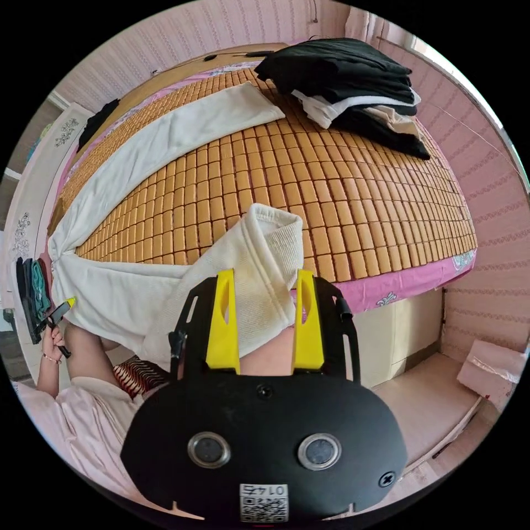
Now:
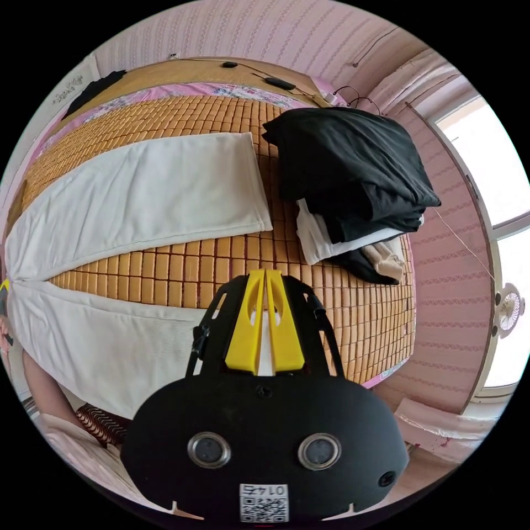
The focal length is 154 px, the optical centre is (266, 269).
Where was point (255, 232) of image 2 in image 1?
[271, 120]
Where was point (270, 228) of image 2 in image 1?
[283, 116]
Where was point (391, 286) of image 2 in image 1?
[424, 162]
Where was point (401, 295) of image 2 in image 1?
[440, 174]
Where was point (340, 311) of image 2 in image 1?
[376, 167]
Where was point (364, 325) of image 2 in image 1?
[409, 187]
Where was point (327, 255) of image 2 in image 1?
[335, 114]
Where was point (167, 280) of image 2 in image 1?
[208, 164]
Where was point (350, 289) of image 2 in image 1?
[378, 152]
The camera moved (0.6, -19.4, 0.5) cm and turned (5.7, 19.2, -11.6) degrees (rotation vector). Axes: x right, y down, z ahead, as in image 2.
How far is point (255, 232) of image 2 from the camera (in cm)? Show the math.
In image 1: (271, 120)
Lens distortion: too large to triangulate
Depth ≈ 22.7 cm
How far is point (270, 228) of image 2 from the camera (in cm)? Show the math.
In image 1: (283, 116)
Lens distortion: too large to triangulate
Depth ≈ 23.0 cm
